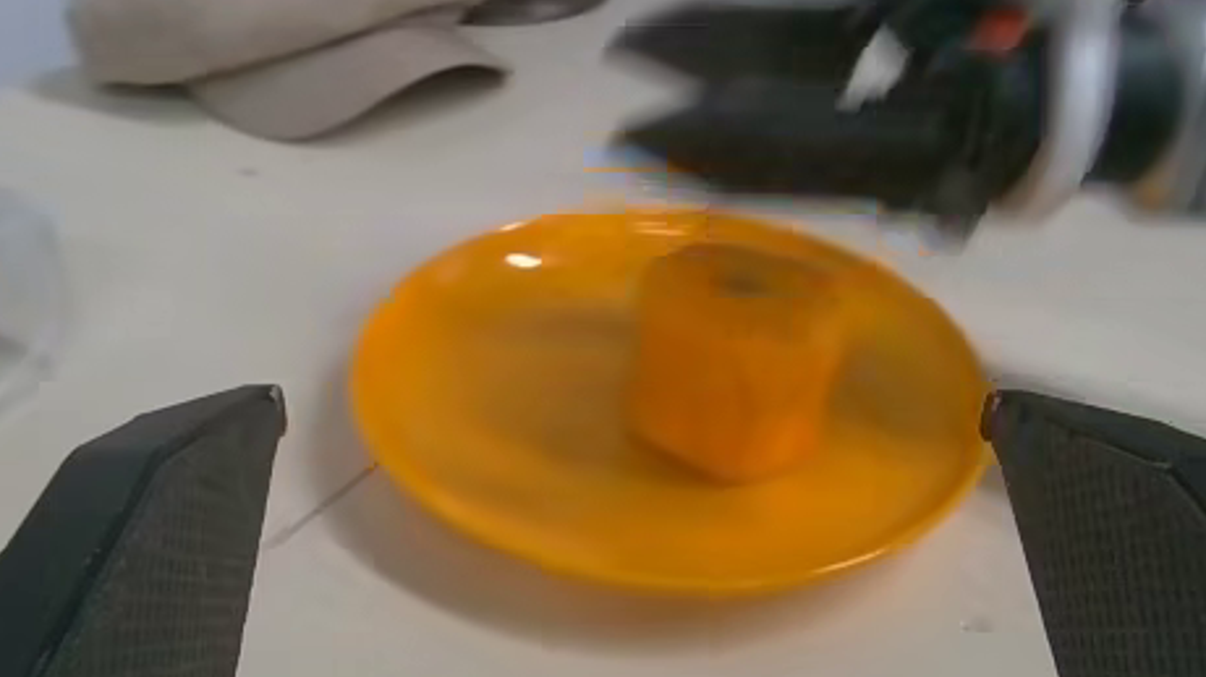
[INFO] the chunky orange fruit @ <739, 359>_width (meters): 0.060
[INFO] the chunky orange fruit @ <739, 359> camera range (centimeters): 27.3
